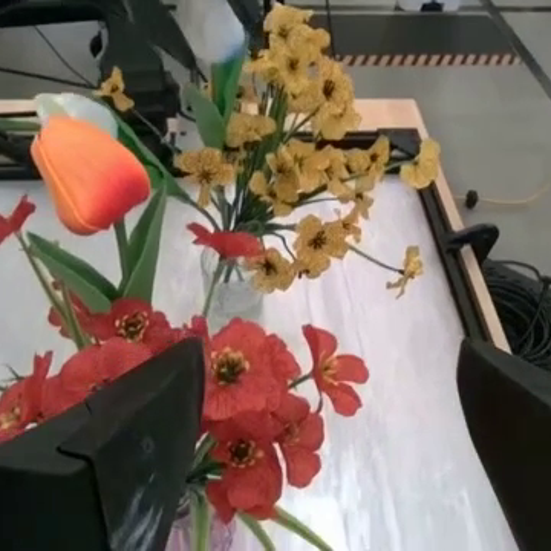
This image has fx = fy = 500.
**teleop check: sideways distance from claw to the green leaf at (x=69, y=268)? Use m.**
0.10 metres left

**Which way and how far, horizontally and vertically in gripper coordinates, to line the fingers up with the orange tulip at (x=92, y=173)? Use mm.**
80 millimetres left, then 29 millimetres up

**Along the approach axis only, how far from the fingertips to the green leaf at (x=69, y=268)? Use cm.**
about 9 centimetres

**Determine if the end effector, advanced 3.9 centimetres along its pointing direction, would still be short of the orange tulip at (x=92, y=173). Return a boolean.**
true

